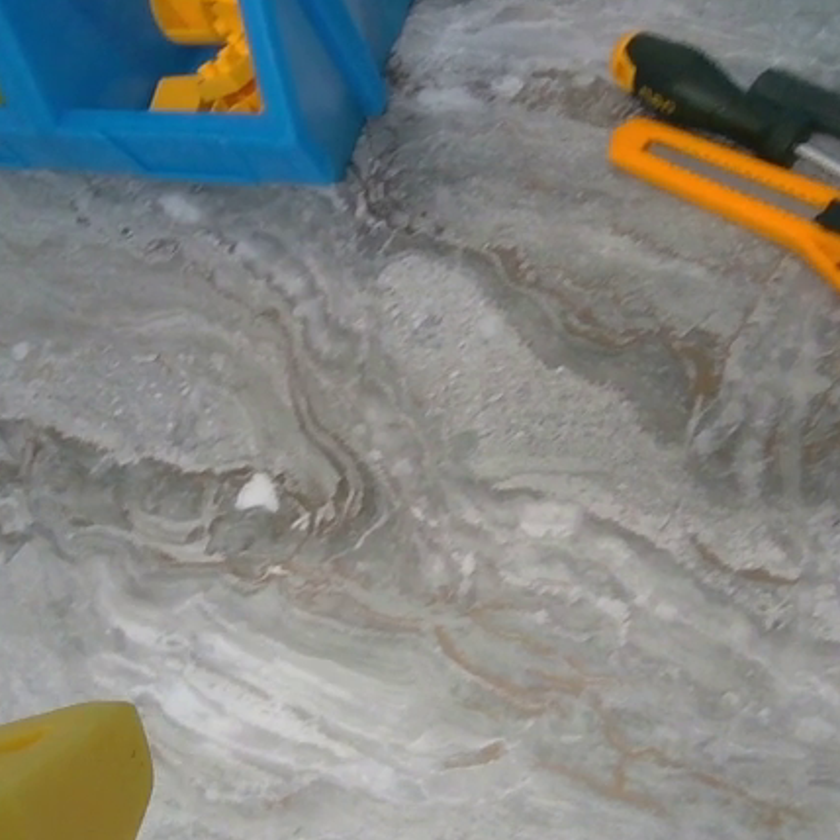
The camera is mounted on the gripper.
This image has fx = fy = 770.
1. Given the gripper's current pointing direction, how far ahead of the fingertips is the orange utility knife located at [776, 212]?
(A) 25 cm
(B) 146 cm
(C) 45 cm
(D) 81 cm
(A) 25 cm
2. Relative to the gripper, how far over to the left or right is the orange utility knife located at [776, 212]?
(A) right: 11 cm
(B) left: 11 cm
(A) right: 11 cm
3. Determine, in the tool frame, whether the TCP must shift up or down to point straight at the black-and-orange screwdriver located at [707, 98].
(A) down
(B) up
(B) up
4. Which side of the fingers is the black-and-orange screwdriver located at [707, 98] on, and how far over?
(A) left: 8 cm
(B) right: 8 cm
(B) right: 8 cm
